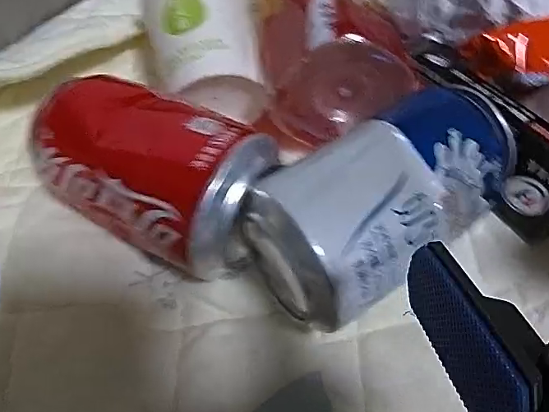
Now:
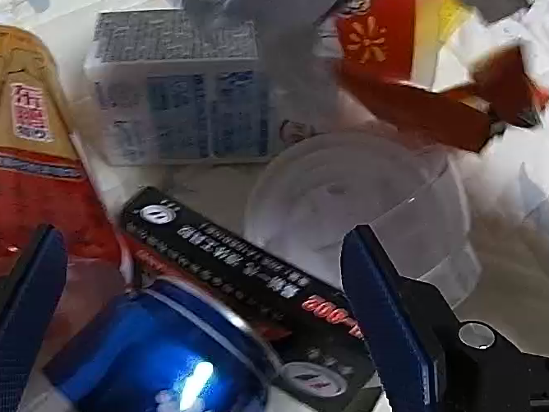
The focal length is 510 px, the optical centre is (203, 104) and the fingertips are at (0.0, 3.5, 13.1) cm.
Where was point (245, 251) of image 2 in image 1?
[493, 91]
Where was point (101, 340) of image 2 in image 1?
[407, 102]
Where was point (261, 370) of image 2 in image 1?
[505, 157]
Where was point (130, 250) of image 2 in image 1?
[417, 79]
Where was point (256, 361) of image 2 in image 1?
[507, 142]
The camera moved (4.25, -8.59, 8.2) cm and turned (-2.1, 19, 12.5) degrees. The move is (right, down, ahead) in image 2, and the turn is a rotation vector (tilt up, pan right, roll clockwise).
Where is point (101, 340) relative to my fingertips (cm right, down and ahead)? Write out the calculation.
Same point in image 1: (407, 102)
Lens distortion: too large to triangulate
Estimated depth ~ 13.0 cm
Right of the camera ~ -2.9 cm
Down from the camera ~ 6.6 cm
From the fingertips = (right, down, depth) - fingertips = (-2.9, 6.6, 13.0) - (0.0, 3.5, 13.1) = (-2.9, 3.1, -0.1) cm
Between the fingers? no
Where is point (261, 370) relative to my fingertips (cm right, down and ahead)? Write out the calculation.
Same point in image 1: (505, 157)
Lens distortion: too large to triangulate
Estimated depth ~ 13.2 cm
Right of the camera ~ 1.7 cm
Down from the camera ~ 7.7 cm
From the fingertips = (right, down, depth) - fingertips = (1.7, 7.7, 13.2) - (0.0, 3.5, 13.1) = (1.7, 4.2, 0.1) cm
Between the fingers? no
